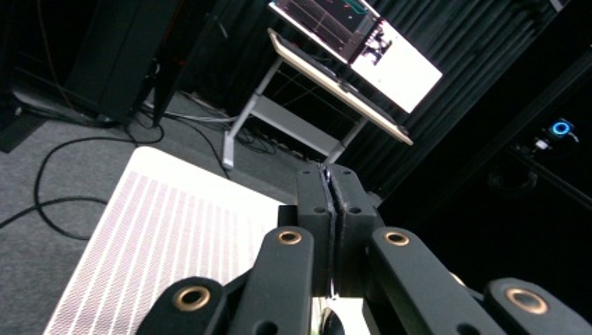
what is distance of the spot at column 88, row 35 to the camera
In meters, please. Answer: It's 1.216 m away.
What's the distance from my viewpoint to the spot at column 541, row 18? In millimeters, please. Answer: Looks like 2283 mm.
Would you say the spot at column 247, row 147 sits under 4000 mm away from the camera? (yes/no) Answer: Yes
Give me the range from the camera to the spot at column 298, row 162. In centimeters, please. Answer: Approximately 256.4 cm.
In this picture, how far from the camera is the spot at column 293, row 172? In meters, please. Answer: I'd estimate 2.376 m.
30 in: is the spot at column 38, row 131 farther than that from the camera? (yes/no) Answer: Yes
